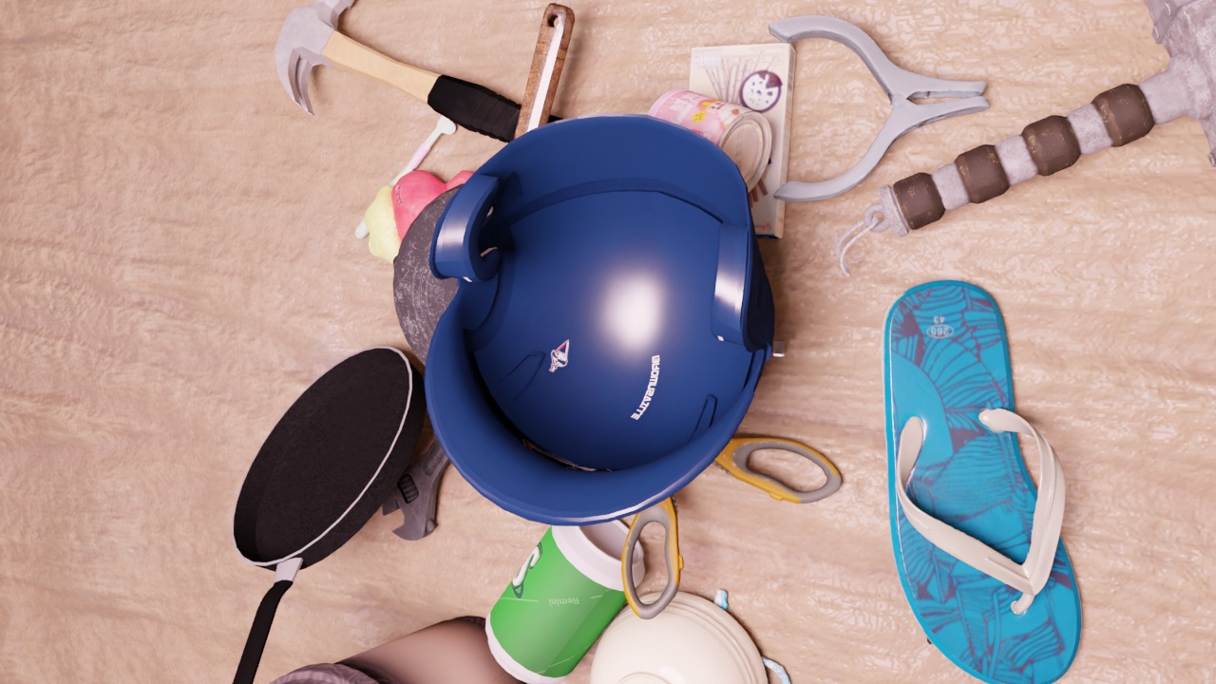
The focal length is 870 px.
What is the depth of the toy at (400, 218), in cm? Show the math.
Edges: (468, 170), (384, 260)
Actual size ≈ 11.5 cm
Size in pixels = √((468 - 384)² + (260 - 170)²) = 123 px
Distance = focal length × actual size / size in pixels = 870 × 11.5 / 123 = 81.3 cm
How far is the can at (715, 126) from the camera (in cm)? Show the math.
Edges: (661, 95), (763, 175)
Actual size ≈ 9.6 cm
Size in pixels = √((763 - 661)² + (175 - 95)²) = 130 px
Distance = focal length × actual size / size in pixels = 870 × 9.6 / 130 = 64.2 cm
